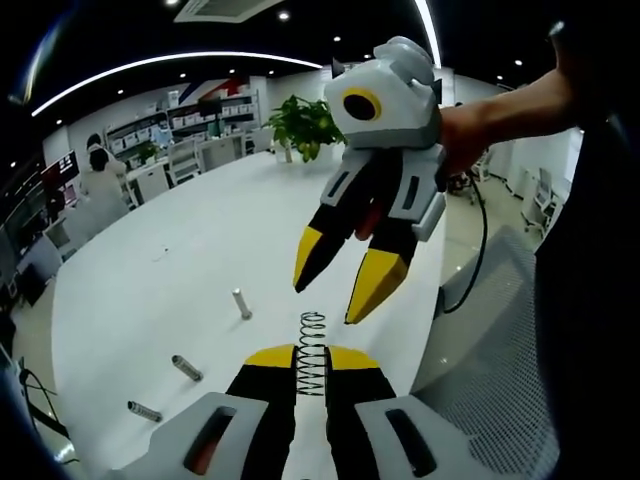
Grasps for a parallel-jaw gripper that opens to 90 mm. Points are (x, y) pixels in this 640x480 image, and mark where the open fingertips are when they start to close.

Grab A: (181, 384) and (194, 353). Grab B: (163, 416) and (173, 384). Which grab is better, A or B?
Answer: A

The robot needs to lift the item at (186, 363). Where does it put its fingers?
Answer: [[182, 381], [193, 356]]

